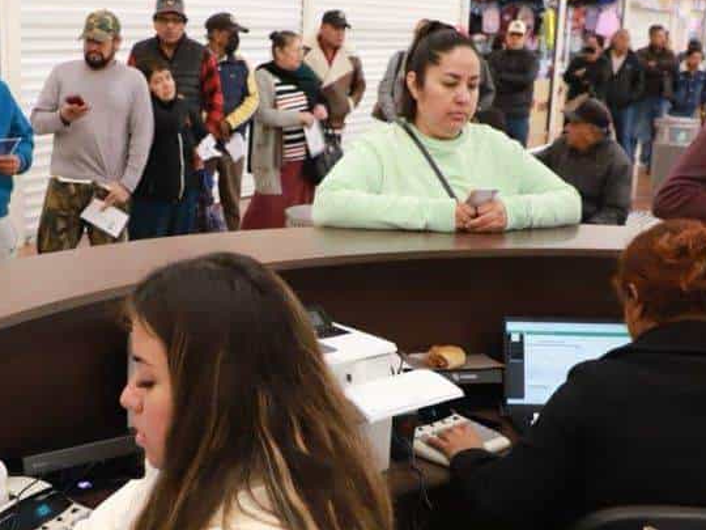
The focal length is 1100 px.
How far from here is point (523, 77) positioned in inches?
388

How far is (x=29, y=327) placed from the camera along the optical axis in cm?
232

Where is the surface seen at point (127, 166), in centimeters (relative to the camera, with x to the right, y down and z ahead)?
(-111, -48, 537)

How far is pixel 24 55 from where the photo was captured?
686 cm

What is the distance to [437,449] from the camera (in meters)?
2.64

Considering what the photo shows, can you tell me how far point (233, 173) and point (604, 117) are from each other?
2.55 meters

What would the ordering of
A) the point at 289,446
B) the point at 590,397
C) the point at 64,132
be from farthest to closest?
1. the point at 64,132
2. the point at 590,397
3. the point at 289,446

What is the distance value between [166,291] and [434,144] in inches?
77.1

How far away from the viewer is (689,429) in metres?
2.18

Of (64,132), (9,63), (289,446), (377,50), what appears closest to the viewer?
(289,446)

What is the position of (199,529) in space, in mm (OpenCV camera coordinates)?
(-192, 330, 1344)

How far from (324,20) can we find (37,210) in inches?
91.2

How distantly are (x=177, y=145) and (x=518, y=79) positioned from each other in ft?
16.2

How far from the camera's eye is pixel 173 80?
18.8ft

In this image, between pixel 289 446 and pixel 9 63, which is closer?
pixel 289 446

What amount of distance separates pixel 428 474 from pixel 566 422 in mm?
451

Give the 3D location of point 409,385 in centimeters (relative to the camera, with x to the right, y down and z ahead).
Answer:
(12, 27, 243)

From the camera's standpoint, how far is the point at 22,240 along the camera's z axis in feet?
22.9

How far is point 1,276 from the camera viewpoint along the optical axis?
2330 millimetres

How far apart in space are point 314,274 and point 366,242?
17 cm

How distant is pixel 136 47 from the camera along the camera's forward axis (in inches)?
230

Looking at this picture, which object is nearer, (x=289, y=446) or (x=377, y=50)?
(x=289, y=446)

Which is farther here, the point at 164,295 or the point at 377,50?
the point at 377,50
